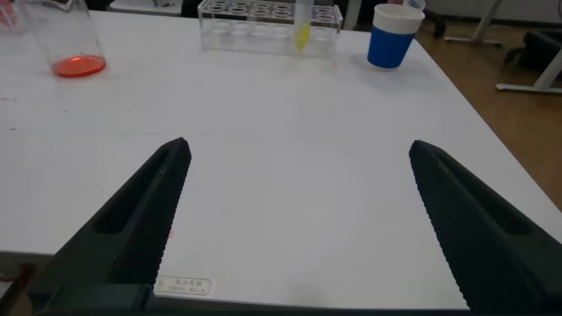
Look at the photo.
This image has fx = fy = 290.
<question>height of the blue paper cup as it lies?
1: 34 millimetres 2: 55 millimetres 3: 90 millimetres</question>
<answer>3: 90 millimetres</answer>
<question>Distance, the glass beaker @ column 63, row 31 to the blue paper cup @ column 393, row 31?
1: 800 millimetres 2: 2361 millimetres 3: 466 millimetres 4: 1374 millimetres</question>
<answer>3: 466 millimetres</answer>
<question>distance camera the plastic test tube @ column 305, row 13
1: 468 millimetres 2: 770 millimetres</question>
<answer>1: 468 millimetres</answer>
